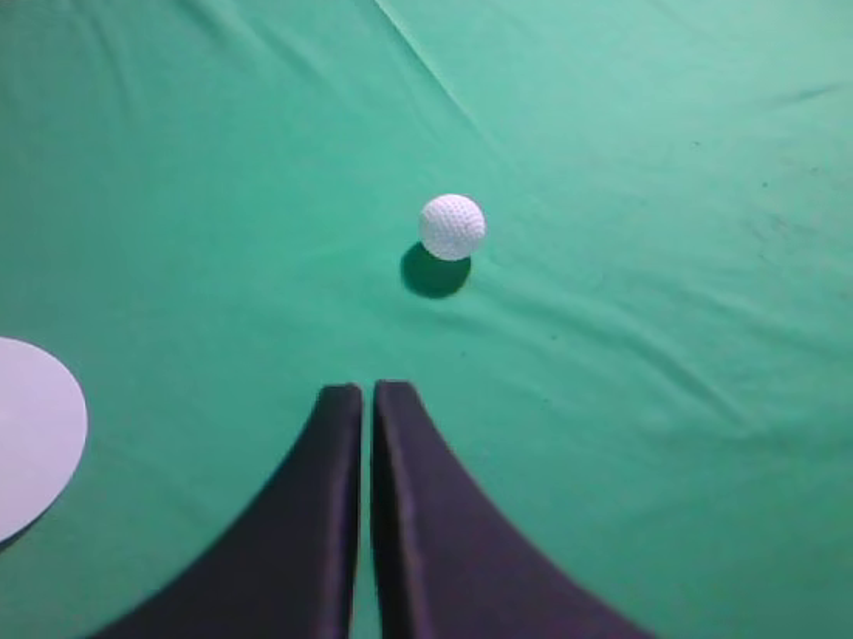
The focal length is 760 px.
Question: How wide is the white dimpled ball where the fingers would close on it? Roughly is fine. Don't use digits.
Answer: Four centimetres.

